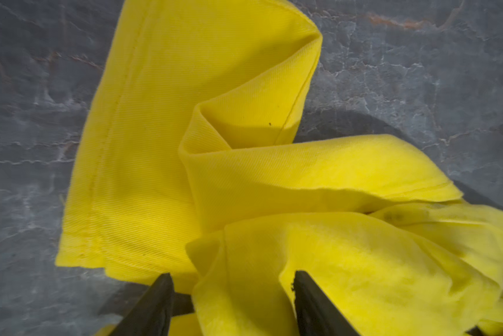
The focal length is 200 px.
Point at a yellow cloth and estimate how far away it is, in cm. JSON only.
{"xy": [419, 260], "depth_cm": 12.3}
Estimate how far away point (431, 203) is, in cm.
15.2
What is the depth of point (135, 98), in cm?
12.5
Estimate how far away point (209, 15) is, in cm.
12.7
